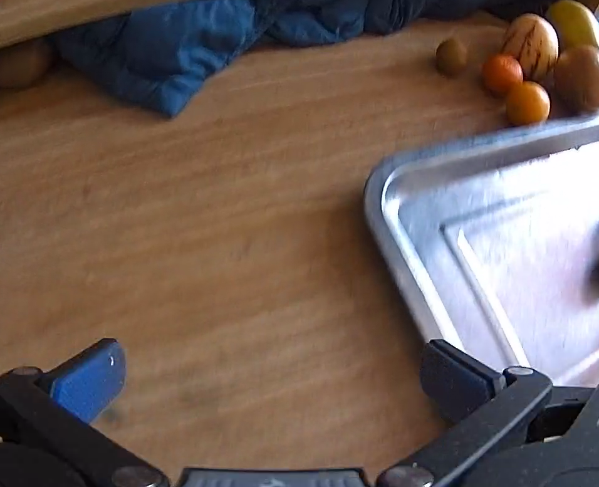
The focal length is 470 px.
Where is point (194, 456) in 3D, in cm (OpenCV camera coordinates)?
(-4.4, 9.3, 18.3)

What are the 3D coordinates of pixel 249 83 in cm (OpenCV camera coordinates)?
(-3.3, -10.8, 29.9)

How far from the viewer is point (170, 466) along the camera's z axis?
7.08 inches

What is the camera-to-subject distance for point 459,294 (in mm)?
236

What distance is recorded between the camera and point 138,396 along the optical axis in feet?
0.634

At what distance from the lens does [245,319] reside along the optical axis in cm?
21.9

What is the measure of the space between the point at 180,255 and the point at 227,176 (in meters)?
0.056

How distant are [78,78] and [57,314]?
176 mm

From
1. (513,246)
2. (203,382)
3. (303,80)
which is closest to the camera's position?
(203,382)

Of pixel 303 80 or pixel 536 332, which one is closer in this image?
pixel 536 332

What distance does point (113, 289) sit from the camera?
0.713ft

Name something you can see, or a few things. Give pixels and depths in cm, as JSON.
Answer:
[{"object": "wooden table", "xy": [144, 235], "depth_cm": 23.4}]

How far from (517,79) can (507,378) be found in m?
0.280

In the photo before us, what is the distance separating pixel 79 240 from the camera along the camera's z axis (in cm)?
22.8

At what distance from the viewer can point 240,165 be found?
26.4cm

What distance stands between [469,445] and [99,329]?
0.186 metres

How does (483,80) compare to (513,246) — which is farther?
(483,80)

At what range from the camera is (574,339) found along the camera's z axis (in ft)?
0.753
